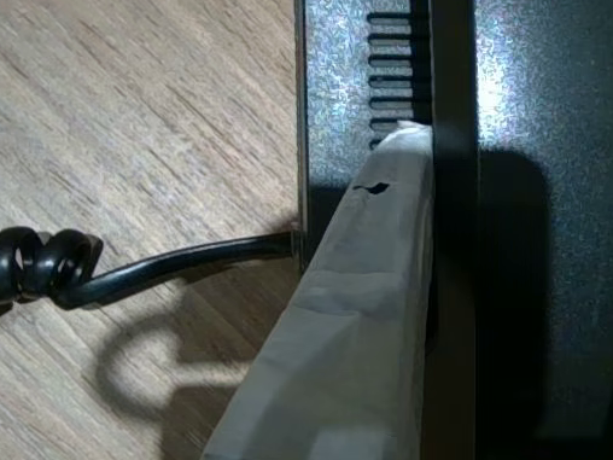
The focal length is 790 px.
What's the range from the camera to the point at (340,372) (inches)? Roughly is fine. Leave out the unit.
3
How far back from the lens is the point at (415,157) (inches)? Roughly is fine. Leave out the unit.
4
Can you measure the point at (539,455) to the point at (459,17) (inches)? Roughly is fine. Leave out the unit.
2
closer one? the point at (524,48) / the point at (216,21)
point at (524,48)
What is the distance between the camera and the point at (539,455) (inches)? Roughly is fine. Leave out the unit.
4
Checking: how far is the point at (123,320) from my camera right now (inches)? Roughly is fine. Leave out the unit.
8
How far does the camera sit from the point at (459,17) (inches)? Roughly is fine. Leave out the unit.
4
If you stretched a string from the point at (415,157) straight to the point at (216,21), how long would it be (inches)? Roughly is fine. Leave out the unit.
5
